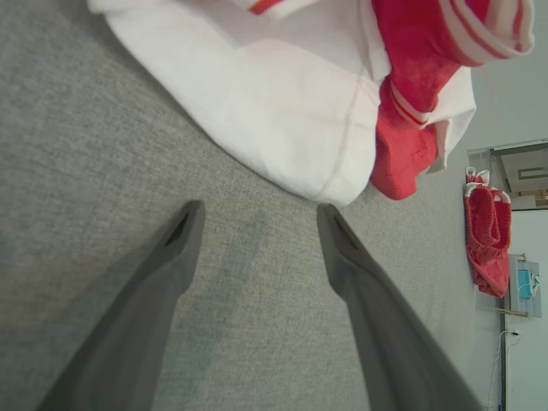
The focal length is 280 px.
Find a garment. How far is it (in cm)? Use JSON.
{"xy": [488, 210], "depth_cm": 35.8}
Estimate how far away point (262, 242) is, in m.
0.116
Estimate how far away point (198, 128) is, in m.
0.096
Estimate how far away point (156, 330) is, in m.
0.067
